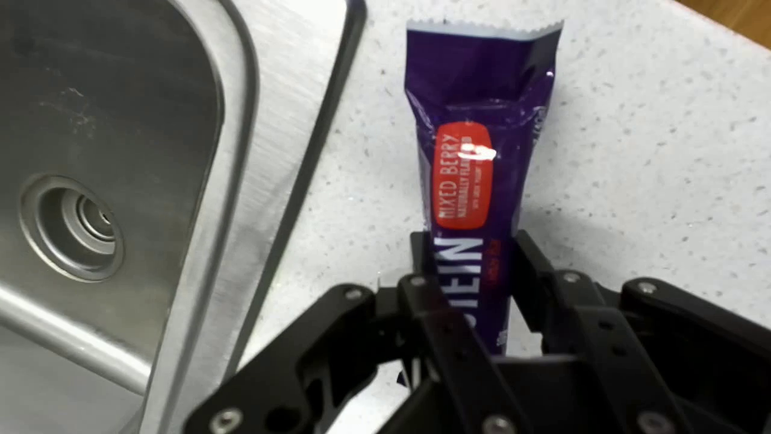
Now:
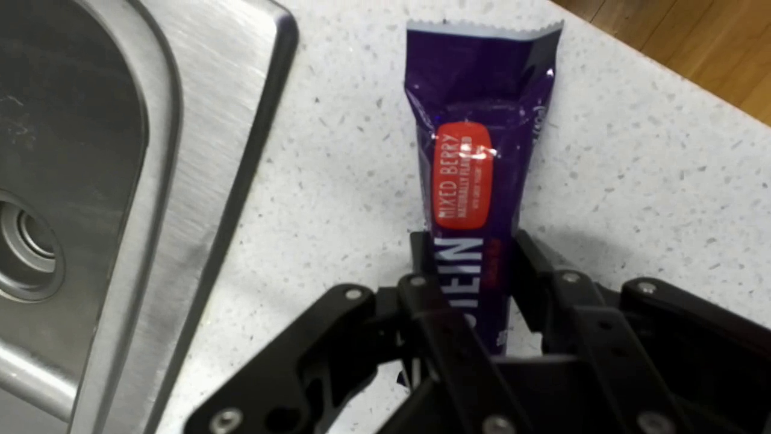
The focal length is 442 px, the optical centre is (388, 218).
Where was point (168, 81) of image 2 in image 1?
[243, 61]
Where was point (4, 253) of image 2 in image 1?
[64, 235]
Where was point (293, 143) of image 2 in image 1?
[360, 116]
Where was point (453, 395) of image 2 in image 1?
on the gripper
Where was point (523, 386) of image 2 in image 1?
on the gripper
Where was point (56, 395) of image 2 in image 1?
[123, 367]
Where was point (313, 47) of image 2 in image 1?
[380, 22]
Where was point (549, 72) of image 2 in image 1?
moved
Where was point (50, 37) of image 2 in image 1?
[108, 29]
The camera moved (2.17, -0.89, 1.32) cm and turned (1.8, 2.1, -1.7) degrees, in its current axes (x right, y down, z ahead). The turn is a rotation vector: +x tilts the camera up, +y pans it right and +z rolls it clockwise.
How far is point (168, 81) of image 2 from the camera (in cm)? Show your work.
Match in image 1: (243, 61)
Lens distortion: small
With the camera's turn undone = (243, 61) rotated by (-1.8, -2.1, 1.7) degrees = (231, 70)
Shift in x = 231 − 168 = 63 px
Pixels from centre = 231 − 388 = -157 px
Depth = (focal length × move right − pixels from centre × move ahead) / shift = (442 × 2.17 − (-157) × 1.32) / 63 = (959.14 − (-207.24)) / 63 = 1166.38 / 63 = 18.5 cm
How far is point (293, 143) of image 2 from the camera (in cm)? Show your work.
Match in image 1: (360, 116)
Lens distortion: small
With the camera's turn undone = (360, 116) rotated by (-1.8, -2.1, 1.7) degrees = (347, 129)
Shift in x = 347 − 293 = 54 px
Pixels from centre = 347 − 388 = -41 px
Depth = (focal length × move right − pixels from centre × move ahead) / shift = (442 × 2.17 − (-41) × 1.32) / 54 = (959.14 − (-54.12)) / 54 = 1013.26 / 54 = 18.8 cm
